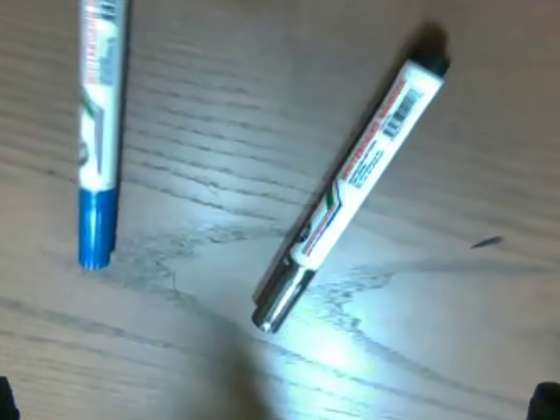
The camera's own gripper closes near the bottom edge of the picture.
The blue pen located at (102, 96): still ahead of the fingertips after they advance 10 cm in the direction they face?
Answer:
yes
Aligning with the blue pen located at (102, 96). Lateral correction? Vertical correction?
Answer:
Roughly 6.2 cm to the left and 2.1 cm up.
How far forward of the tool tip is the black pen located at (350, 179), along the tool axis?
Answer:
Something like 13.1 cm.
For this frame, decide whether the end effector is aligned with the black pen located at (350, 179) to within 4.9 cm.
Answer:
yes
